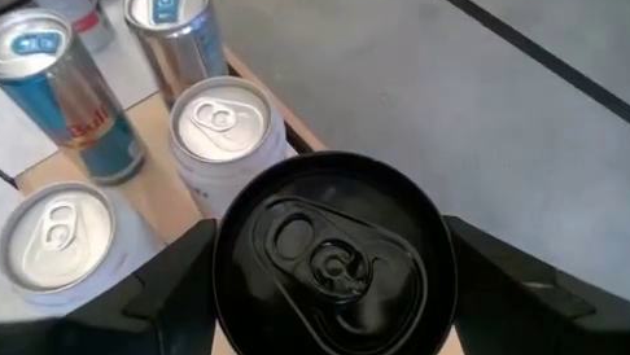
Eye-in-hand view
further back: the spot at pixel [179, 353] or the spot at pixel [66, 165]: the spot at pixel [66, 165]
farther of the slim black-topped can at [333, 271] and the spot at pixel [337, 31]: the spot at pixel [337, 31]
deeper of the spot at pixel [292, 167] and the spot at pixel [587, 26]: the spot at pixel [587, 26]
